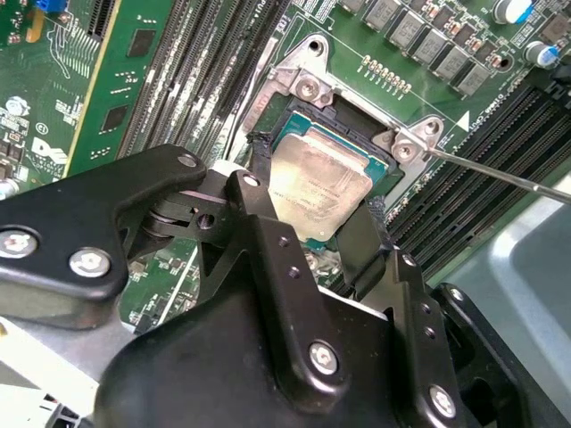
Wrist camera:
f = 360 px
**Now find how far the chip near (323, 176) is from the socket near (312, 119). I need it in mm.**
23

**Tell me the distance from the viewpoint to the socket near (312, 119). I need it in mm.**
138

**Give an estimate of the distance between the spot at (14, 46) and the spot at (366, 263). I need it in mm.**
156

